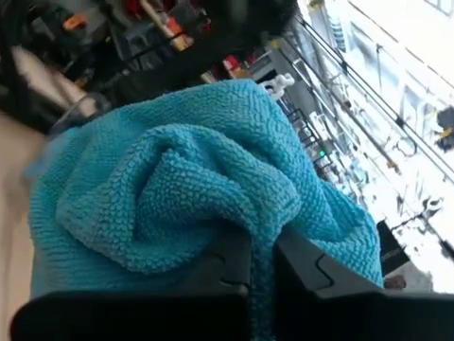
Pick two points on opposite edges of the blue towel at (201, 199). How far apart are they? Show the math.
Real span ≈ 13.2 cm
Edge pixels: (43, 170), (375, 231)
Span in pixels = √((375 - 43)² + (231 - 170)²) = 338 px
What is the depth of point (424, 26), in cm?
368.8
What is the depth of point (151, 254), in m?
0.09
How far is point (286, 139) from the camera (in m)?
0.11
